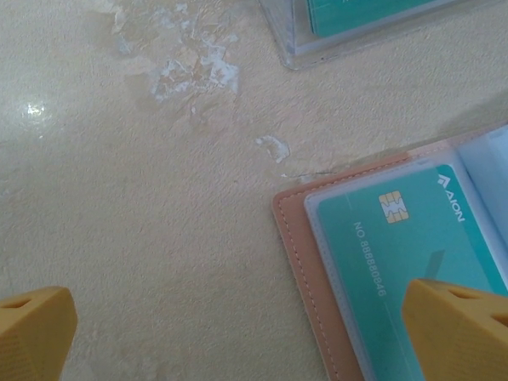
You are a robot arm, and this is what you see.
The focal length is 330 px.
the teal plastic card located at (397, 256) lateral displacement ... right 6 cm
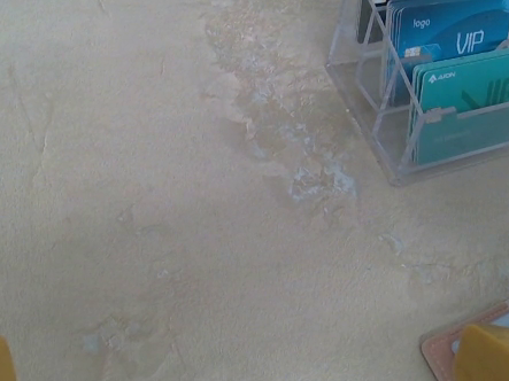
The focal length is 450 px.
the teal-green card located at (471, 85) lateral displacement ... right 14 cm
